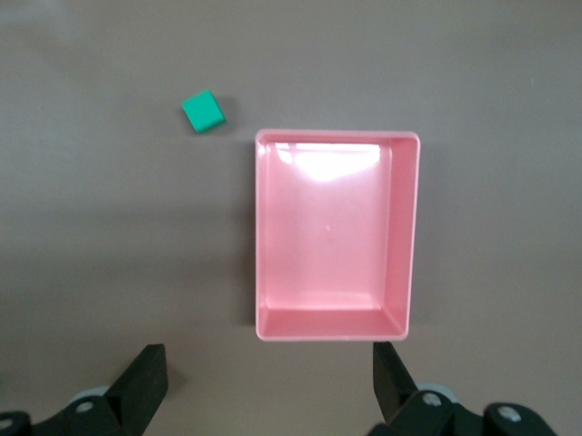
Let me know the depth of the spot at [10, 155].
59.3 centimeters
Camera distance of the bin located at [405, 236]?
56.2 centimeters
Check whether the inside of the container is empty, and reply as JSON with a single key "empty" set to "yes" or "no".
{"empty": "yes"}
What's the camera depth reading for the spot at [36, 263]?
62.1 centimeters
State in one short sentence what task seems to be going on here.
A robot gripper seems to be about to pick up a small block, perhaps to place it in the container.
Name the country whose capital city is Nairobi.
Kenya
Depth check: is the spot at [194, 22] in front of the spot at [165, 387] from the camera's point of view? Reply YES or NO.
NO
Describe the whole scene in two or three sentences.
A pink rectangular container sits on a plain grey surface, seen from above, with a bright reflection inside it. A small green block lies to its upper left. Two black gripper fingers reach in from the bottom edge of the photo.
